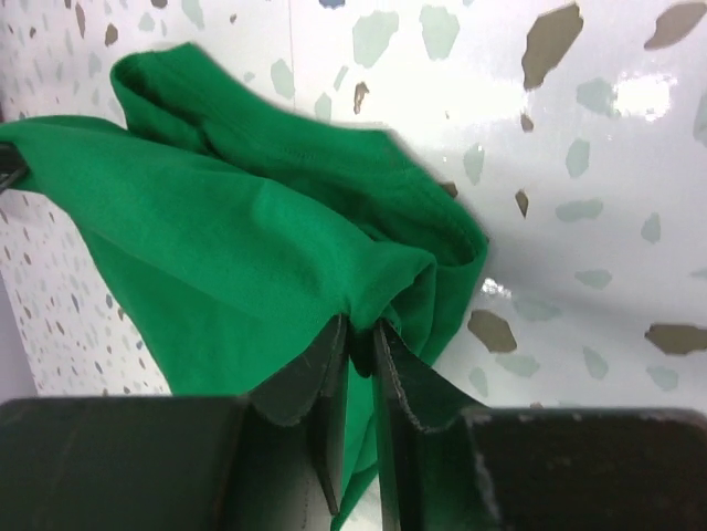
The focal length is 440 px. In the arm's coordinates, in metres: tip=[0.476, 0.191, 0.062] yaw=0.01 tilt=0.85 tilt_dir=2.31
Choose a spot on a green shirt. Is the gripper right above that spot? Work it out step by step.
Green shirt: at (239, 221)
Spot straight below the gripper: (427, 289)
Error right in the image: about -0.056 m
Error up in the image: about 0.030 m
Image right, in the arm's axes = (cos(yaw), sin(yaw)) = (cos(0.01), sin(0.01)) = (1.000, 0.010)
Image up, in the arm's axes = (-sin(yaw), cos(yaw)) = (-0.010, 1.000)
Move = error right * image right + error up * image up = -0.056 * (1.000, 0.010) + 0.030 * (-0.010, 1.000) = (-0.056, 0.029) m
Goal = tip + move = (0.476, 0.191) + (-0.056, 0.029) = (0.420, 0.220) m
Distance to move = sqrt((-0.056)^2 + 0.029^2) = 0.063 m
Lined up (within 0.02 m)? 0.063 >= 0.02, so no
